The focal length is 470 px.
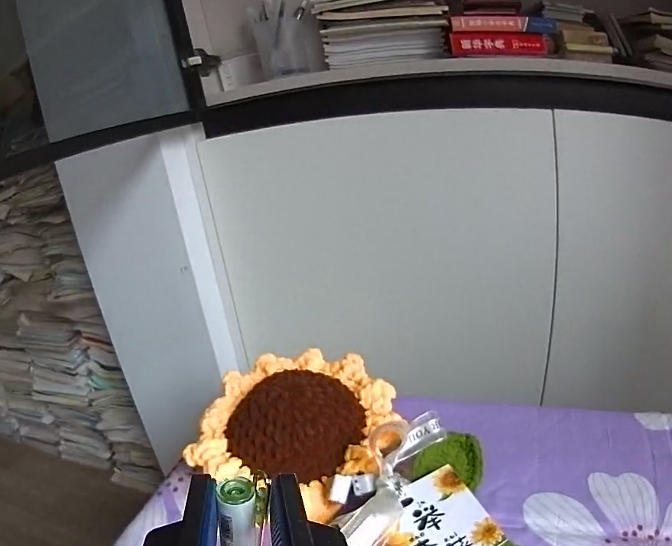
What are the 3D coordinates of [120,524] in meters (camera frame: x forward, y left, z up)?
(0.945, 0.517, -0.611)

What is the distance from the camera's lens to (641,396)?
2.087ft

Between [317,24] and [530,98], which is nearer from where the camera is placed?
[530,98]

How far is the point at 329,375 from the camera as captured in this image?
485 millimetres

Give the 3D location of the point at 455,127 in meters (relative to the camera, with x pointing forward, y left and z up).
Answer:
(0.588, -0.160, 0.193)

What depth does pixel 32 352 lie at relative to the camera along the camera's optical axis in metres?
1.048

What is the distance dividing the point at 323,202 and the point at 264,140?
0.122m

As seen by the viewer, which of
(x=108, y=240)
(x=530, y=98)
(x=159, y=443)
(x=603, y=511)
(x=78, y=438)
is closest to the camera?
(x=603, y=511)

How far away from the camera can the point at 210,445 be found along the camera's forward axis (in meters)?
0.396

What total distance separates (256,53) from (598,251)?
22.71 inches

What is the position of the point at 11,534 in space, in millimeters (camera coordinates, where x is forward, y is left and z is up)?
(883, 847, -671)

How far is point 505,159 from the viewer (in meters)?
0.585

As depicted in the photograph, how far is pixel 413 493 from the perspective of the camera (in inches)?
13.54

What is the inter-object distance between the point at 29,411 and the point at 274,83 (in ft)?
3.912

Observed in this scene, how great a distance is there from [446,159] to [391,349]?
306mm

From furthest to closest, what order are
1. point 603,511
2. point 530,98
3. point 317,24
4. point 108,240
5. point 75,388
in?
point 75,388 → point 108,240 → point 317,24 → point 530,98 → point 603,511

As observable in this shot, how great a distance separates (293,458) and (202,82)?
579 millimetres

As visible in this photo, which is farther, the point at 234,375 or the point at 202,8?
the point at 202,8

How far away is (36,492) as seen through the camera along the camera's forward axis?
3.413 ft

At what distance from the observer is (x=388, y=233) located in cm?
66.7

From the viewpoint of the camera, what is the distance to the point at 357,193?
65.6 cm

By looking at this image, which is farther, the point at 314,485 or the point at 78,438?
the point at 78,438

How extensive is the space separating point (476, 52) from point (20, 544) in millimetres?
1418
